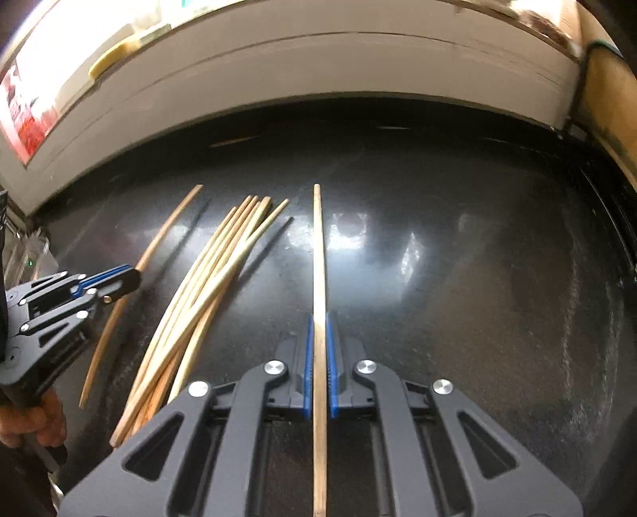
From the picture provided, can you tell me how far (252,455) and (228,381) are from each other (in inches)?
3.73

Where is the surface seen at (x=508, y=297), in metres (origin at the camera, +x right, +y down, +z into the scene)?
(0.128, 0.025, 0.129)

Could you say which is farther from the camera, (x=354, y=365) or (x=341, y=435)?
(x=341, y=435)

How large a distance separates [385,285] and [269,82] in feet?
0.80

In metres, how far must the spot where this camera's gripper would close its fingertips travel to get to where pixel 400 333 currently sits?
0.04

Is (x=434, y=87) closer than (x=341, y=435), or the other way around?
(x=341, y=435)

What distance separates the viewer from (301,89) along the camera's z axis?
221 millimetres

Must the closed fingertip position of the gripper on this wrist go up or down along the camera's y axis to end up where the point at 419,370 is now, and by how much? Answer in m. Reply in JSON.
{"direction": "down", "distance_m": 0.025}

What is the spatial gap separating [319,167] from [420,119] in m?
0.14

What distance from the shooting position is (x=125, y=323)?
151mm

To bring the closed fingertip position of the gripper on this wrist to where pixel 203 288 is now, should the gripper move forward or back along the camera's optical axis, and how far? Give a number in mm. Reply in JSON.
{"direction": "forward", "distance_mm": 27}

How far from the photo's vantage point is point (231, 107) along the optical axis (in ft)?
0.78

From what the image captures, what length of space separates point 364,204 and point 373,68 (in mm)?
161

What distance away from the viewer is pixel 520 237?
15.1cm

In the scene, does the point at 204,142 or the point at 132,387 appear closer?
the point at 132,387

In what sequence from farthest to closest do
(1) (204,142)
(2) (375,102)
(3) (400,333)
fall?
(1) (204,142)
(2) (375,102)
(3) (400,333)

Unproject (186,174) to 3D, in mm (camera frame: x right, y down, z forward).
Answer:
(-154, -100, 240)

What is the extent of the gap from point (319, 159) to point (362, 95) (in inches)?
3.71

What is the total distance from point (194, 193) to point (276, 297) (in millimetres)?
146

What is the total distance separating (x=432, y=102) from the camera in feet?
0.68

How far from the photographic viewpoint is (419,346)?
0.12 metres

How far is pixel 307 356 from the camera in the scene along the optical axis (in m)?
0.09

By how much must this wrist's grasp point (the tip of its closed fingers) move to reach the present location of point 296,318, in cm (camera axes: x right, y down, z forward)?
(-1.5, -0.2, 1.3)

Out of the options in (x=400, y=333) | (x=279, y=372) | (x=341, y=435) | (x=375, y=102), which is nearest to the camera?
(x=279, y=372)

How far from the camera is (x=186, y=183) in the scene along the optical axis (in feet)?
0.76

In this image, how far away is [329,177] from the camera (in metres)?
0.20

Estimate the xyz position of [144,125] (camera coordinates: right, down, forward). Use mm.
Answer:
(-248, -190, 238)
